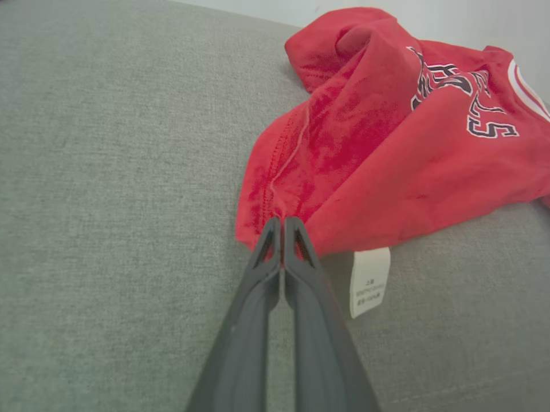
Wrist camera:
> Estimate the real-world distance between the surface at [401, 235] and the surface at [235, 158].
11.2 cm
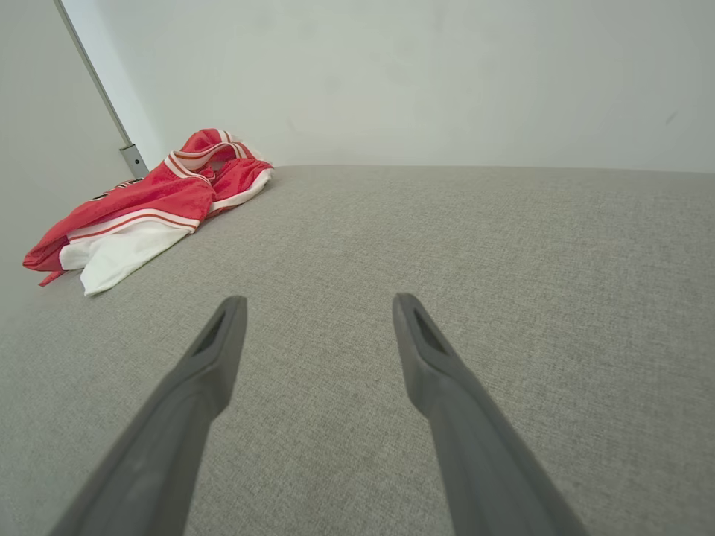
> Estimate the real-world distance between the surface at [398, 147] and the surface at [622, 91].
30.2 cm
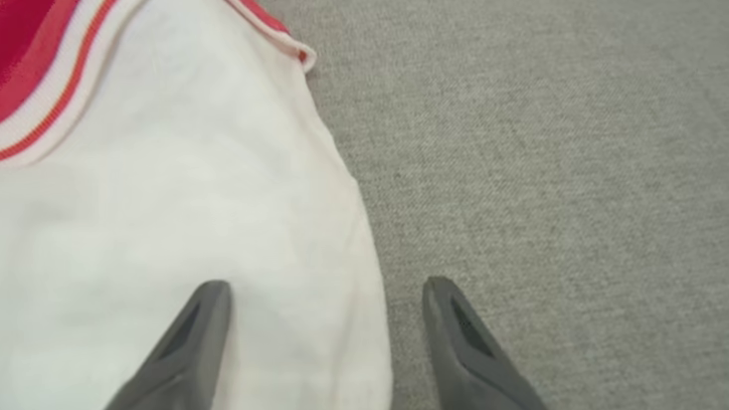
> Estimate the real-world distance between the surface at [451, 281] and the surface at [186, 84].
8.3 cm
